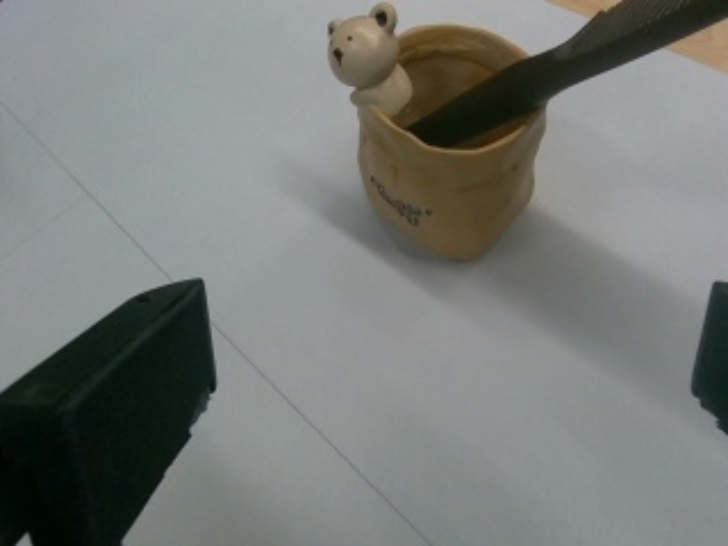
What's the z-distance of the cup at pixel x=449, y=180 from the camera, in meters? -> 0.186 meters
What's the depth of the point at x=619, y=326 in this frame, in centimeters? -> 21.0 centimeters
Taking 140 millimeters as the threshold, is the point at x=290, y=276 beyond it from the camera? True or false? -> True
